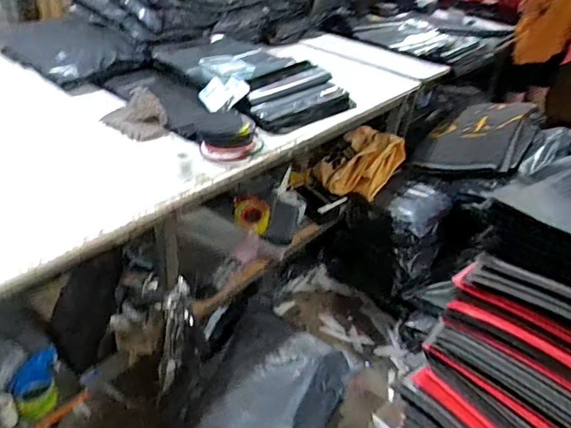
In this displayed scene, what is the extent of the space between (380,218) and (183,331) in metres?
0.822

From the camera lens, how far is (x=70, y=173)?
1088 millimetres

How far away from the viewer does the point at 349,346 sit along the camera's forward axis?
163.5 centimetres

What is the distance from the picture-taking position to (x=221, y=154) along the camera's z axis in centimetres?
115.0

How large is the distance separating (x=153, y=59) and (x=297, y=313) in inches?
40.99

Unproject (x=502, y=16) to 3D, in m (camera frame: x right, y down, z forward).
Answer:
(1.090, -1.001, 2.361)

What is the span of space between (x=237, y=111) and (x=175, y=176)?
321mm

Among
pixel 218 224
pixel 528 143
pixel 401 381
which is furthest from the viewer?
pixel 528 143

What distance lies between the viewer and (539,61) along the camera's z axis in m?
2.211

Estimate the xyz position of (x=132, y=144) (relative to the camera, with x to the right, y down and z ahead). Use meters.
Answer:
(-0.408, -0.185, 1.163)

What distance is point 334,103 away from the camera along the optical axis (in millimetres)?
1460

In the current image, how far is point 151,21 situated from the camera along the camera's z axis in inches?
57.94

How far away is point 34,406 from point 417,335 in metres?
1.262

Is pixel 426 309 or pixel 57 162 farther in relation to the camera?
pixel 426 309

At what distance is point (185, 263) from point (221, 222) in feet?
0.797

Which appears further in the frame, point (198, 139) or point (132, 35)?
point (132, 35)

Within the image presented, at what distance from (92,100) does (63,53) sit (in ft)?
0.762

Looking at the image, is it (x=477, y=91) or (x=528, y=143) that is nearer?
(x=528, y=143)

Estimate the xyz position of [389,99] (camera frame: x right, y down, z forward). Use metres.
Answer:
(0.374, -0.416, 1.657)

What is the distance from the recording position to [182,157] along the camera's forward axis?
3.389ft

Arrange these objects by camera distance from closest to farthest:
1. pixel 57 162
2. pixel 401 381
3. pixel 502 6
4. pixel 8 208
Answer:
pixel 8 208 → pixel 57 162 → pixel 401 381 → pixel 502 6

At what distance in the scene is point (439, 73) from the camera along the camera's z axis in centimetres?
183.0

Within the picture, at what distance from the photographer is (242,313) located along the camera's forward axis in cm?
149.2
